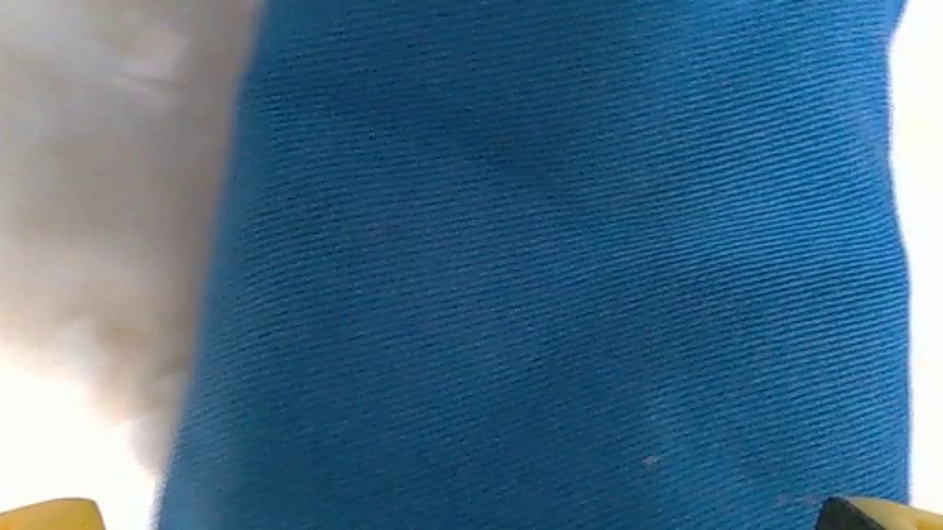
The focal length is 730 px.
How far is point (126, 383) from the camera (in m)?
0.151
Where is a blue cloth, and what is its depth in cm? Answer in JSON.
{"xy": [554, 342], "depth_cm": 13.3}
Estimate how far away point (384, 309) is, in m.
0.130
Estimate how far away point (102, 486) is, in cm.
15.0
